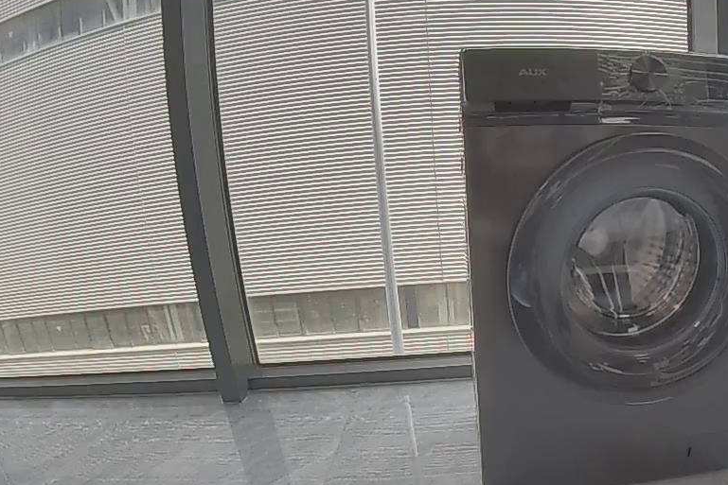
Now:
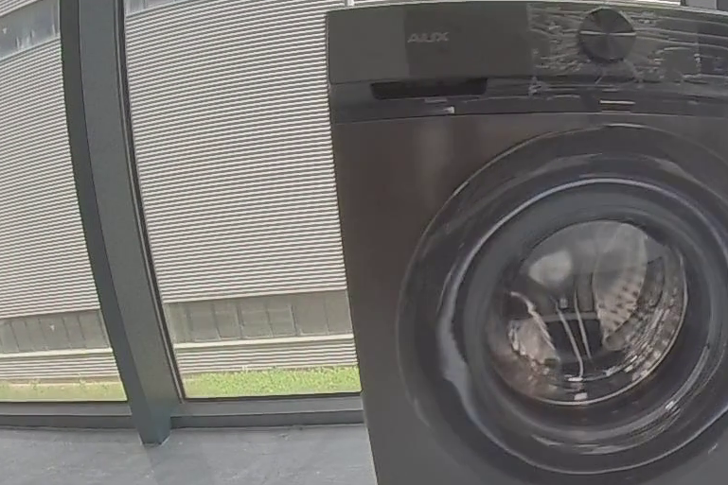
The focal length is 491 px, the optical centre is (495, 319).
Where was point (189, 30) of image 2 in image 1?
[275, 42]
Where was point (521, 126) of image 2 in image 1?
[590, 133]
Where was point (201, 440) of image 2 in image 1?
[276, 399]
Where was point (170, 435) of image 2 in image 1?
[248, 395]
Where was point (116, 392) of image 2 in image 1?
[196, 357]
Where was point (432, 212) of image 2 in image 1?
[530, 190]
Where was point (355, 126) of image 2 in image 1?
[480, 130]
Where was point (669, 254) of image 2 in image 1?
[687, 222]
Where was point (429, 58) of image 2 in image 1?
[532, 86]
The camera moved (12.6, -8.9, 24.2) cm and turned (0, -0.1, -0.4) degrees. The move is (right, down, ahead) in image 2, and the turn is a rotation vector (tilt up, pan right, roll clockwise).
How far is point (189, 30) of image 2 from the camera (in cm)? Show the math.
Same point in image 1: (275, 42)
Lens distortion: too large to triangulate
Depth: about 97.4 cm
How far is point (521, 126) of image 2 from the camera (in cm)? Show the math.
Same point in image 1: (590, 133)
Lens distortion: too large to triangulate
Depth: about 49.3 cm
